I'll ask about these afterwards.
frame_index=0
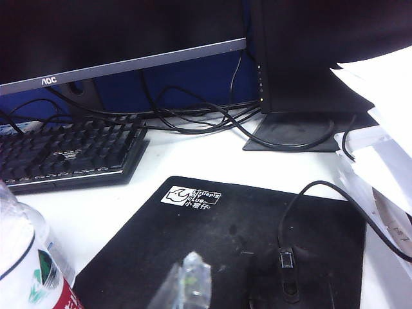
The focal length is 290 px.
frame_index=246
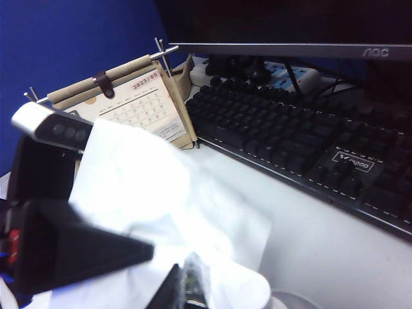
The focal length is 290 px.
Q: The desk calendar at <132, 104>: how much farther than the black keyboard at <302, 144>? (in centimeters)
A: 8.6 centimetres.
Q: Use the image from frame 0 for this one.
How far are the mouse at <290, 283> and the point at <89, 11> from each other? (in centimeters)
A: 41.6 centimetres.
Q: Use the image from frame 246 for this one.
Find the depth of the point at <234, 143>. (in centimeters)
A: 42.0 centimetres.
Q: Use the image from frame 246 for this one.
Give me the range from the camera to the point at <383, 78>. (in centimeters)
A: 38.3 centimetres.
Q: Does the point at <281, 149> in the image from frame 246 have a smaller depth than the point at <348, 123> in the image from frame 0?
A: Yes.
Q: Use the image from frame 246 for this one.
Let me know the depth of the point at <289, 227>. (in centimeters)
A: 32.8 centimetres.
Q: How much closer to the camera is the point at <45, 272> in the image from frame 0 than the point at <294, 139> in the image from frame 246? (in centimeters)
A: 18.4 centimetres.
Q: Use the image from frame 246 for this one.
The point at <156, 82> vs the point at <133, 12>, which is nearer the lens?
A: The point at <156, 82>.
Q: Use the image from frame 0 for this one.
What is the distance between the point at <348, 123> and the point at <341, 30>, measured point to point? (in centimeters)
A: 13.4 centimetres.
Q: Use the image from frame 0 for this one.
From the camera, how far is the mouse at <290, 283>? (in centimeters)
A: 20.7 centimetres.
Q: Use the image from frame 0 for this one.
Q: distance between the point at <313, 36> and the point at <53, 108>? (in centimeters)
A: 53.1 centimetres.
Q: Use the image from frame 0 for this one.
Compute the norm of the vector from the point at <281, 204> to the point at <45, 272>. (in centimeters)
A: 23.3 centimetres.
